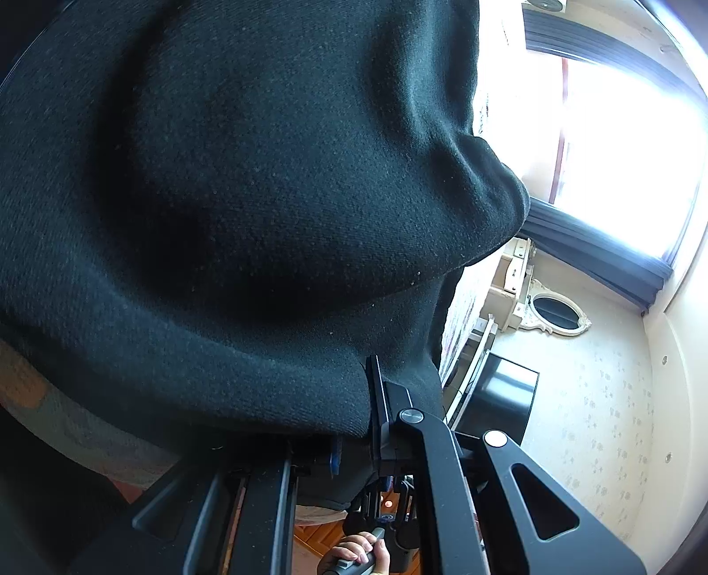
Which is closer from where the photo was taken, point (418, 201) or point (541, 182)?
point (418, 201)

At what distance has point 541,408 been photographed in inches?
66.61

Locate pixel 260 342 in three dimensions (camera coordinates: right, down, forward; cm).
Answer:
(-2.9, 1.5, 7.9)

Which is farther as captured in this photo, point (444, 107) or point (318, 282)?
point (444, 107)

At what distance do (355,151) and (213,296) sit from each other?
0.059 metres

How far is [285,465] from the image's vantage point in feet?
0.200

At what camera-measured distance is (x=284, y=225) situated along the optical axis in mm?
68

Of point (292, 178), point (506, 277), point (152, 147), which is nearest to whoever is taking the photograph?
point (152, 147)

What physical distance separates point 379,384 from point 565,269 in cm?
358.5

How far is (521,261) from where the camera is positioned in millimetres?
2388

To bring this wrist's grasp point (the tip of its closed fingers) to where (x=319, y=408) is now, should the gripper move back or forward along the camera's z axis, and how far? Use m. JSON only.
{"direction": "back", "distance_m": 0.060}

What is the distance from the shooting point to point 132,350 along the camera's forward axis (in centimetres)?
4.5

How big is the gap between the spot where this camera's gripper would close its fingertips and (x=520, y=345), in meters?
2.591

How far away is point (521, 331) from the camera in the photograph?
7.486ft

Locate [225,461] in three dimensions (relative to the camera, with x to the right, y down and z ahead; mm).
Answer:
(-36, 47, 59)

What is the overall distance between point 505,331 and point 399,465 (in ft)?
8.825

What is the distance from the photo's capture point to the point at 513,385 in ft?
5.471

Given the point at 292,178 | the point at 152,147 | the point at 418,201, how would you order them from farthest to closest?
the point at 418,201 > the point at 292,178 > the point at 152,147

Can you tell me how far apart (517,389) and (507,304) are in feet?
2.629

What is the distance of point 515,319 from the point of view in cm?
226.1

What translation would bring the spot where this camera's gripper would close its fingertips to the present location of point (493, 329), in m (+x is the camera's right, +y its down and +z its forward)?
(1.183, 0.264, 1.958)

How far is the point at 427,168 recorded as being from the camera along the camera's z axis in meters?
0.091

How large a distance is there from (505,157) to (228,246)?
64.6 centimetres

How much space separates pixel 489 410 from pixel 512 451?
1.875 meters

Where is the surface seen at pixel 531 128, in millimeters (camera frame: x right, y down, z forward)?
(1930, -1813, 2069)

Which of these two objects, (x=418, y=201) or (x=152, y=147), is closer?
(x=152, y=147)

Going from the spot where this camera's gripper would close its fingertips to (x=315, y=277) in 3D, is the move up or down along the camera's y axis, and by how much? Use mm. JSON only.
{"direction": "up", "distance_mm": 40}
